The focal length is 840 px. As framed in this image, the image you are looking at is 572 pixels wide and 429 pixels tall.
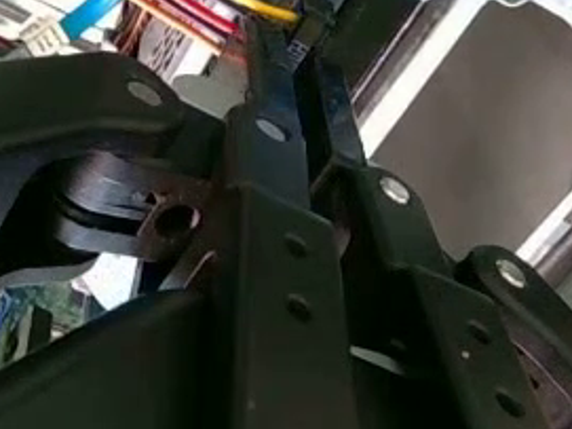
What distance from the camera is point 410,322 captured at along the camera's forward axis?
9.9cm

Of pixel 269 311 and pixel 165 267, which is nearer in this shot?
pixel 269 311

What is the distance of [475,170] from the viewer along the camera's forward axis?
240 millimetres

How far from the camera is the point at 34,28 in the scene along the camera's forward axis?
25.7cm

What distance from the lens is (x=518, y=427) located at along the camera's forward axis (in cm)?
8.5

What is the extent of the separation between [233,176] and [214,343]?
33mm

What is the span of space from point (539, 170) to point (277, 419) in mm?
147

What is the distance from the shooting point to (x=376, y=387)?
9.2cm

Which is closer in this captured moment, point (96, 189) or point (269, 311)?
point (269, 311)

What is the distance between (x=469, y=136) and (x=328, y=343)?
17.8cm

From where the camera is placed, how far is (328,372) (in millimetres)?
80

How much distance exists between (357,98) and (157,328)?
0.099 metres

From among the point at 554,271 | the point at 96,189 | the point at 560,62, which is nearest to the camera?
the point at 96,189

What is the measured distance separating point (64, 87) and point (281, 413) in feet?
0.169

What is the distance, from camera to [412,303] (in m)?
0.100

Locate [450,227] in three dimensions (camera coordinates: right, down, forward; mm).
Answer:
(47, 3, 245)

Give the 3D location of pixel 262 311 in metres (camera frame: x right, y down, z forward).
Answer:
(-0.002, 0.009, 0.082)

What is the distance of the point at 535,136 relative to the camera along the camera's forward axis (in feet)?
0.707

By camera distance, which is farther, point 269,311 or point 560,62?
point 560,62

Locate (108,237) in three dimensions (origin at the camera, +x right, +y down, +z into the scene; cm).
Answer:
(-2.5, 0.3, 11.5)

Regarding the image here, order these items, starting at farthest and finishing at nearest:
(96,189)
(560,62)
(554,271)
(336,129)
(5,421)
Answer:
(560,62)
(554,271)
(336,129)
(96,189)
(5,421)

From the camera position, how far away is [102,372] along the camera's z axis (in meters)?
0.076
